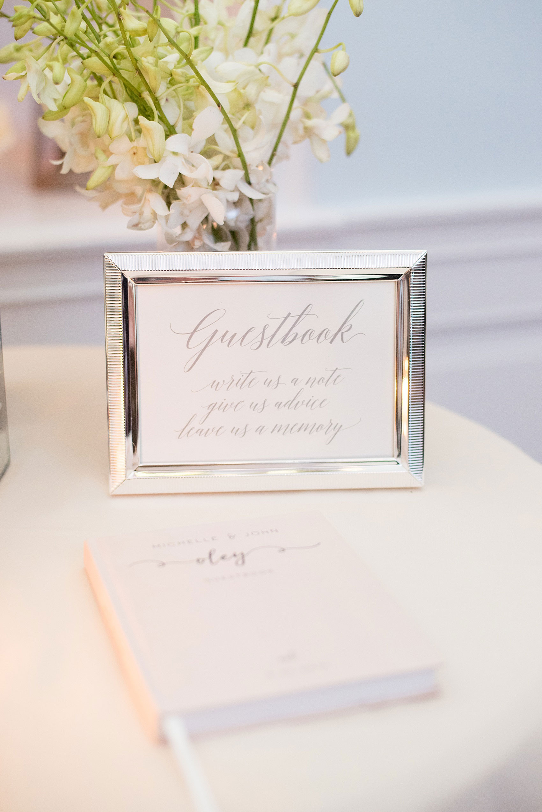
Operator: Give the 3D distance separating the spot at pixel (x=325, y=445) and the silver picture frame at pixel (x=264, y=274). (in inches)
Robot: My estimate is 5.0 inches.
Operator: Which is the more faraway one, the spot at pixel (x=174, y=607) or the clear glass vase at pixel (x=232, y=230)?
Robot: The clear glass vase at pixel (x=232, y=230) is more distant.
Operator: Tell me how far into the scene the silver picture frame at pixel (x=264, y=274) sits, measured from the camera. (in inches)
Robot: About 29.8 inches from the camera.
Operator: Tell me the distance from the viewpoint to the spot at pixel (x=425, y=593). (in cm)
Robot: 65.4 centimeters.
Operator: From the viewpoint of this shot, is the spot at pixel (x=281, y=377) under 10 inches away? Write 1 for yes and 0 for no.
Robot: 0
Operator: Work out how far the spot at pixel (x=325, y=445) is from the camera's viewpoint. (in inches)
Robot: The camera is 30.5 inches from the spot at pixel (x=325, y=445).
